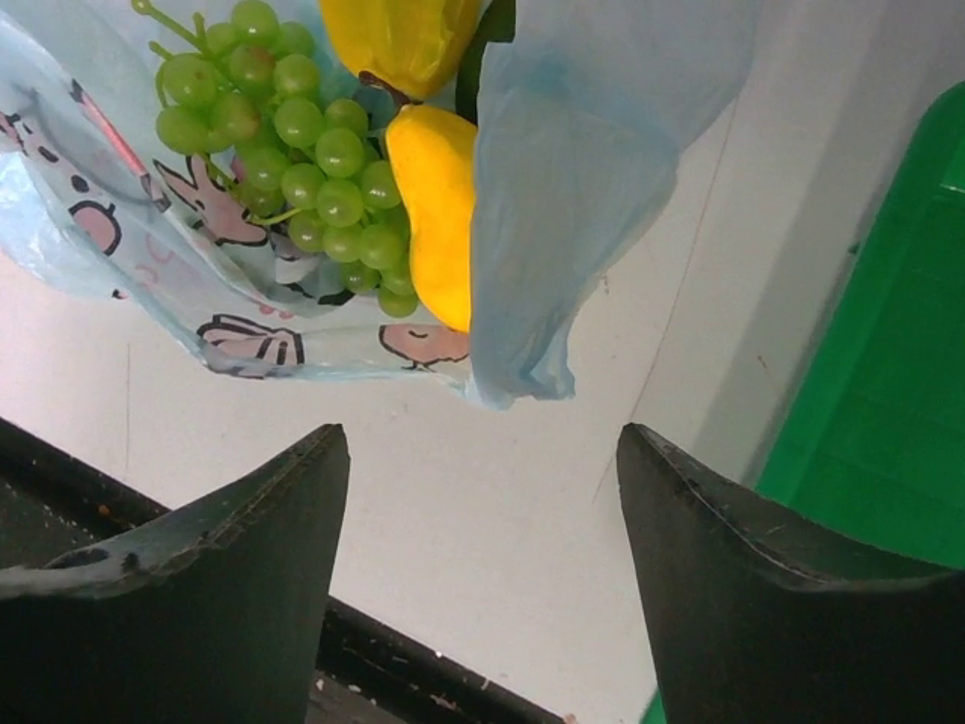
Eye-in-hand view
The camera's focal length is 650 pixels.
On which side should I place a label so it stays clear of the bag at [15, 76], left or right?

Right.

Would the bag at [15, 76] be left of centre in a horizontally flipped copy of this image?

No.

